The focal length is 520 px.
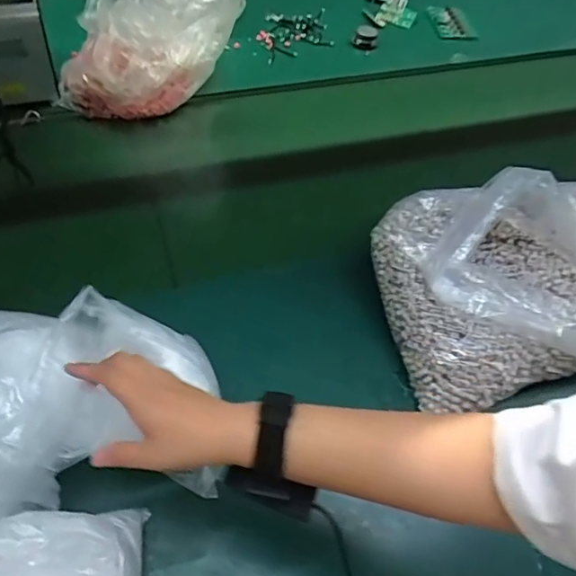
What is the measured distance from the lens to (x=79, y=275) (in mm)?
756

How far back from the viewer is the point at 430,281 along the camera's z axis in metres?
0.595

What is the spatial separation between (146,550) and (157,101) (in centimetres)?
68.3

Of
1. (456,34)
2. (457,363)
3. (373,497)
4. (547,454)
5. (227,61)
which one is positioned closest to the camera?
(547,454)

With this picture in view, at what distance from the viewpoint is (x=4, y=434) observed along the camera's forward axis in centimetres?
38.5

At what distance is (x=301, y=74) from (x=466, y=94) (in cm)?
34.8

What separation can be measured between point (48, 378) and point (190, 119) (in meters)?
0.628

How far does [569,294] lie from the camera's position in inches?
25.56

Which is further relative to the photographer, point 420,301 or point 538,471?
point 420,301

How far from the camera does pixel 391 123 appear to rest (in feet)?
3.573

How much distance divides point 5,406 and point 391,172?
69.0 centimetres

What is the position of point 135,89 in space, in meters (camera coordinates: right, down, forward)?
(-0.242, -0.314, 0.794)

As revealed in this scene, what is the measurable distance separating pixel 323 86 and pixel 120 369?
29.41 inches

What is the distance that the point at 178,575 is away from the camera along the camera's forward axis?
1.548 feet

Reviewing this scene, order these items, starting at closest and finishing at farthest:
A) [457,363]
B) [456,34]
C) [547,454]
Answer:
1. [547,454]
2. [457,363]
3. [456,34]

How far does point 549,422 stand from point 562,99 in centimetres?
109.6

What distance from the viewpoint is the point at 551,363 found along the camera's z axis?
0.608 m

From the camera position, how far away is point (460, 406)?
0.586 m

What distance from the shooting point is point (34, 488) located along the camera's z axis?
0.426 metres

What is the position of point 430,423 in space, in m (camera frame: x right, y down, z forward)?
(0.100, 0.096, 0.380)

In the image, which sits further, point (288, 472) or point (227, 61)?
point (227, 61)

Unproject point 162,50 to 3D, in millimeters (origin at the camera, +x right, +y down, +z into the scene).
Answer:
(-196, -369, 783)

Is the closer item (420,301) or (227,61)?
(420,301)
